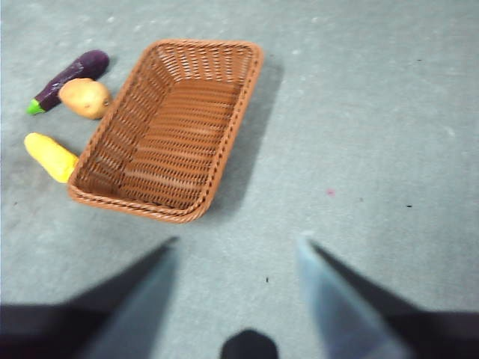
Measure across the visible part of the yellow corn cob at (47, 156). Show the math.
Physical size: about 3.7 cm
Opposite edges: (41, 165), (57, 144)
Size in the image = sqrt((57 - 41)^2 + (165 - 144)^2) = 26 px
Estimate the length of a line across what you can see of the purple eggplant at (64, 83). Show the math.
Physical size: about 16.2 cm
Opposite edges: (27, 111), (106, 54)
Size in the image = sqrt((106 - 27)^2 + (111 - 54)^2) = 97 px
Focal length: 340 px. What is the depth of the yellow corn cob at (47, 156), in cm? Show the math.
Distance from the camera = focal length * physical size / size in the image = 340 * 3.7 / 26 = 48.4 cm
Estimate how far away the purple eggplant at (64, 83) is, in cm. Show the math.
Distance from the camera = focal length * physical size / size in the image = 340 * 16.2 / 97 = 56.8 cm
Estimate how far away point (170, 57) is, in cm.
52.8
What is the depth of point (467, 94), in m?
0.452
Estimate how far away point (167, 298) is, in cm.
11.4
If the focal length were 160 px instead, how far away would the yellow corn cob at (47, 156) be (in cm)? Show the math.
Distance from the camera = focal length * physical size / size in the image = 160 * 3.7 / 26 = 22.8 cm
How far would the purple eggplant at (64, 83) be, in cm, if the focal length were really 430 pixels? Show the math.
Distance from the camera = focal length * physical size / size in the image = 430 * 16.2 / 97 = 71.8 cm
